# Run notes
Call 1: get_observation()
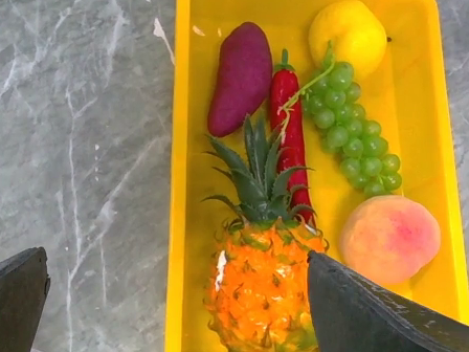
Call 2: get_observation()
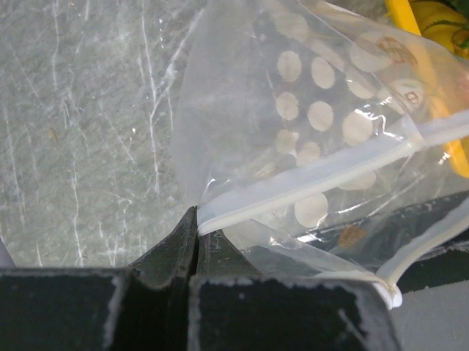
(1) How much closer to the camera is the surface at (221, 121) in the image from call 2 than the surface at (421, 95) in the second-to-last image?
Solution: 6.1 centimeters
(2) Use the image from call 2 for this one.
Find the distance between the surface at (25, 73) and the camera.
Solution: 42.7 centimeters
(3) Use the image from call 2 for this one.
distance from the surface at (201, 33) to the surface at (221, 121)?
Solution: 11.0 centimeters
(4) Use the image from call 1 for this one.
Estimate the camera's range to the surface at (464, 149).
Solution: 49.3 centimeters
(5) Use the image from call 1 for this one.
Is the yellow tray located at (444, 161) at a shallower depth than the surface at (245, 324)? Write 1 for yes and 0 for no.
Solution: 0
